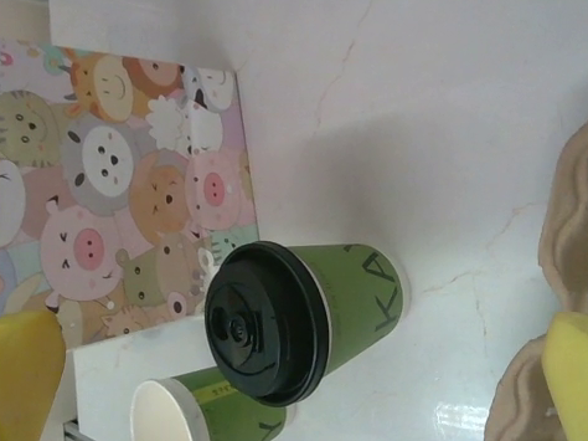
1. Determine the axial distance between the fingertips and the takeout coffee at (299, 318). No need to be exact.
4 inches
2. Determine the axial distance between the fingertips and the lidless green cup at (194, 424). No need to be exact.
6 inches
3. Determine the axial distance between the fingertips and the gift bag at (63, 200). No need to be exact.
8 inches
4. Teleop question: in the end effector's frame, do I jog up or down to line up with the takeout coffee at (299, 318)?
Down
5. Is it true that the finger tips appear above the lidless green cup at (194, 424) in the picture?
Yes
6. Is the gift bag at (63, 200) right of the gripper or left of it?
Left
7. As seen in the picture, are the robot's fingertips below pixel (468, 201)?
Yes
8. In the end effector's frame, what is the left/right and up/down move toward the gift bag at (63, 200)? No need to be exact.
6 inches left, then 4 inches down
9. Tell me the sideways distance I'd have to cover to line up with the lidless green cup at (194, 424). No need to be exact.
3 inches left
